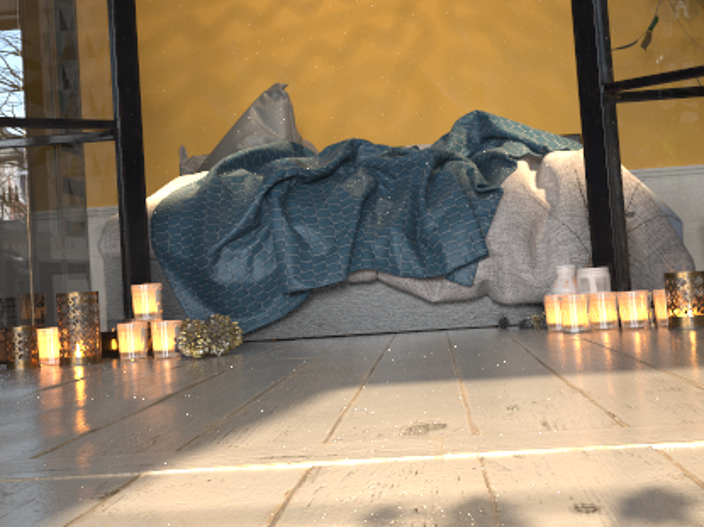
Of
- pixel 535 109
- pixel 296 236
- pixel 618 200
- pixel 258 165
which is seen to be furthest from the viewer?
pixel 535 109

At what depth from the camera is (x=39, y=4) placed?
4.09 metres

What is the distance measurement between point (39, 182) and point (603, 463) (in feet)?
9.83

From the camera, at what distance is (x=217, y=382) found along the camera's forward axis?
2785mm

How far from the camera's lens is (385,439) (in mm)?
1589

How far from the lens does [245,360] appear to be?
363cm

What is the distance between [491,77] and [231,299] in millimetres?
2619

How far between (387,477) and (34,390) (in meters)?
1.68

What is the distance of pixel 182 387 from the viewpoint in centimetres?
264

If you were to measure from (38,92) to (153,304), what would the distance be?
0.69 metres

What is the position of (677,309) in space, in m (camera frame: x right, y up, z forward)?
(0.82, -0.11, 3.87)

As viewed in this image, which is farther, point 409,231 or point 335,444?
point 409,231

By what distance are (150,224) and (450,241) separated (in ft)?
3.15

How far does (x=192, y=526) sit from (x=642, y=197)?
3.18m

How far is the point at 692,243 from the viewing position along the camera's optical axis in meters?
4.00

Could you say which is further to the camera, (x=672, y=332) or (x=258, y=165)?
(x=258, y=165)

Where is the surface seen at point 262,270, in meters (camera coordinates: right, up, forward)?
(-0.28, -0.02, 4.66)

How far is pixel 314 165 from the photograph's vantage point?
16.1 feet

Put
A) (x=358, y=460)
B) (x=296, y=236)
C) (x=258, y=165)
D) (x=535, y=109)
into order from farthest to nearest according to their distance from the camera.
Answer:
(x=535, y=109) → (x=258, y=165) → (x=296, y=236) → (x=358, y=460)

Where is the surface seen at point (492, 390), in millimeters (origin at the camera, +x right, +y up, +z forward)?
(200, -180, 2172)

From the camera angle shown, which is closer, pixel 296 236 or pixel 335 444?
pixel 335 444

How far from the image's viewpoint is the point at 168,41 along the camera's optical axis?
6979 millimetres

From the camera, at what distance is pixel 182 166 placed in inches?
257
